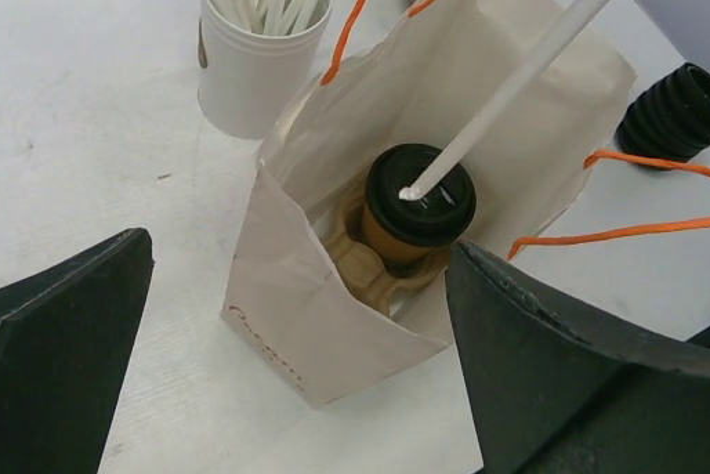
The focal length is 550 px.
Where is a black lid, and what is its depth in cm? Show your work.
Pixel: (435, 219)
Edge pixels: (375, 163), (464, 228)
Apparent size = sqrt((464 - 375)**2 + (228 - 163)**2) = 110 px
Actual size ~ 8.5 cm
Depth = focal length * actual size / apparent size = 550 * 8.5 / 110 = 42.5 cm
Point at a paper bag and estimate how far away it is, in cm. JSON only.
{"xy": [415, 90], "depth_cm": 43.3}
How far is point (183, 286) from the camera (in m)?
0.470
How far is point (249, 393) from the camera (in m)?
0.442
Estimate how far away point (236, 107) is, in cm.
50.3
